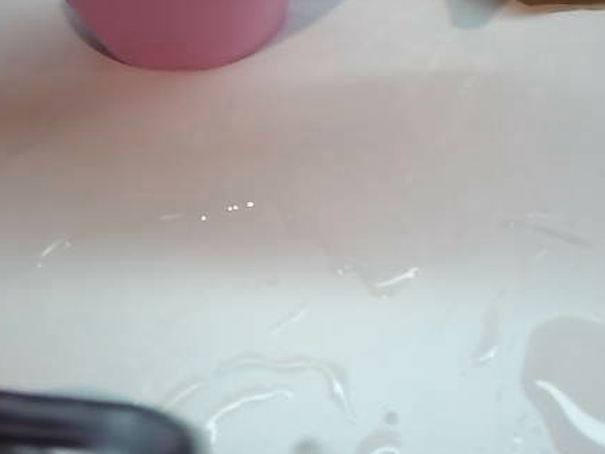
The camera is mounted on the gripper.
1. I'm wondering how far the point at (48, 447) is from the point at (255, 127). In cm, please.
~12.3 centimeters
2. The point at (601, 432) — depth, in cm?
~13.3 centimeters
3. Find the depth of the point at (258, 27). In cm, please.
~25.1 centimeters
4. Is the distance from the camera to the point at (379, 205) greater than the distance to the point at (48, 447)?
Yep
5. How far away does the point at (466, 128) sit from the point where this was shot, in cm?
~20.6 centimeters
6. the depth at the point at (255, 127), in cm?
~22.6 centimeters
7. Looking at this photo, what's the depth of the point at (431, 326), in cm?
~15.8 centimeters
